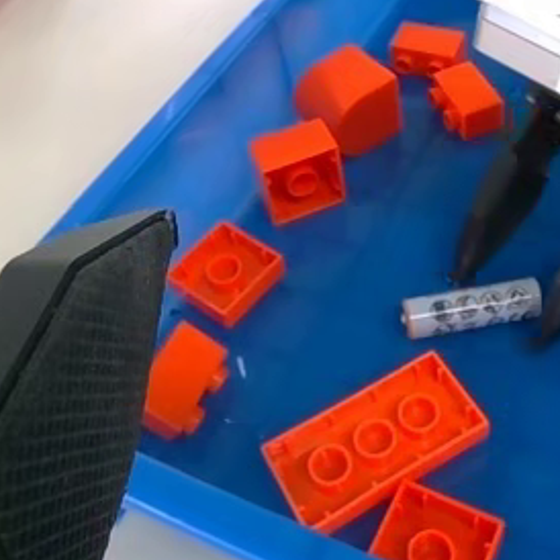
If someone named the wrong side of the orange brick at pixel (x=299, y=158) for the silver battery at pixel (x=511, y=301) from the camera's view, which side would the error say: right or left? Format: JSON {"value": "left"}
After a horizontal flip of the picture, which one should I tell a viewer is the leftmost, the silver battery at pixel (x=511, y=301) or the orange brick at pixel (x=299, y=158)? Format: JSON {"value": "the silver battery"}
